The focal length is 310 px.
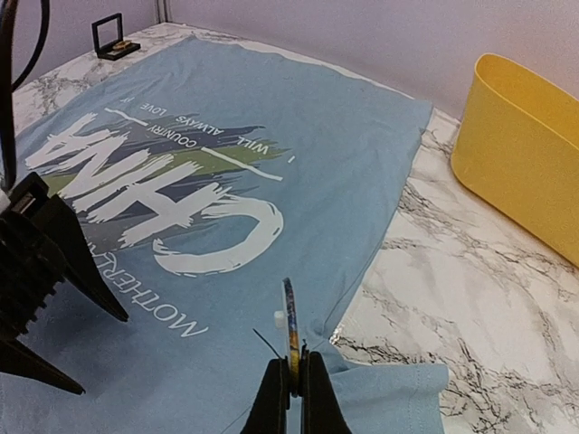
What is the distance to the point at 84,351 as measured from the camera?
173 mm

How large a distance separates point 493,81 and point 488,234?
0.235 m

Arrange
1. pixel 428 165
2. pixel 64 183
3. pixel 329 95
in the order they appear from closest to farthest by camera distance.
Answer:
1. pixel 64 183
2. pixel 428 165
3. pixel 329 95

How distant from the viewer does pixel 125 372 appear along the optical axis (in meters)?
0.168

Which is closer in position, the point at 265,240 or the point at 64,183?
the point at 265,240

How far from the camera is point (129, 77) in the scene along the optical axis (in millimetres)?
429

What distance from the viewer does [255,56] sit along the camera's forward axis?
486mm

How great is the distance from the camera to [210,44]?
0.519 metres

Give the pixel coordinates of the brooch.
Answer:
[289, 325]

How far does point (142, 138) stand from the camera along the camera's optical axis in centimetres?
32.4

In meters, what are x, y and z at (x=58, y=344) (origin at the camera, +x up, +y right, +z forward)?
(-0.094, -0.163, 0.172)

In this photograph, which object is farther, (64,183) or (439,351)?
(64,183)

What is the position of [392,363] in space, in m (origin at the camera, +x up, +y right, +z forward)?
(-0.101, 0.075, 0.187)

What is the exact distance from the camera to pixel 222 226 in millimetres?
251

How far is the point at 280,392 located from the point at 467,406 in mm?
181

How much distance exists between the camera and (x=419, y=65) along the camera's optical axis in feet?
1.384

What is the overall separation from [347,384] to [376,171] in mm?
210

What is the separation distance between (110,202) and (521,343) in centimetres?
38.4
